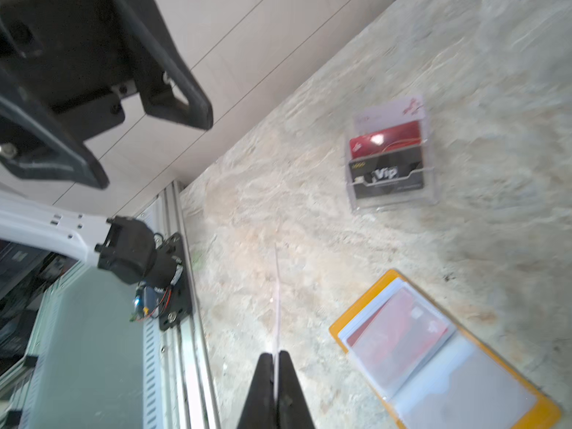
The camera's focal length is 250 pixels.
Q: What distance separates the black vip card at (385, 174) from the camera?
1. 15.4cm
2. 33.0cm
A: 2. 33.0cm
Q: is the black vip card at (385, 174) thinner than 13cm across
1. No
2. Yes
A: 2. Yes
